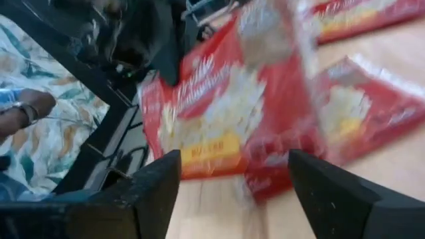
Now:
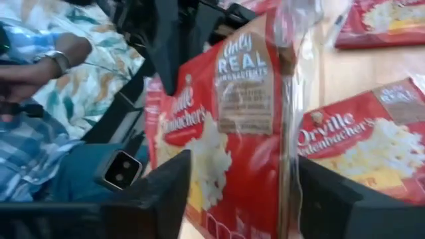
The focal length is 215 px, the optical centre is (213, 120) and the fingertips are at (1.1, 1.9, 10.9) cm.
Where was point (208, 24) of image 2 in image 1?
[195, 31]
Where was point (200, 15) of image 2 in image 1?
[188, 28]
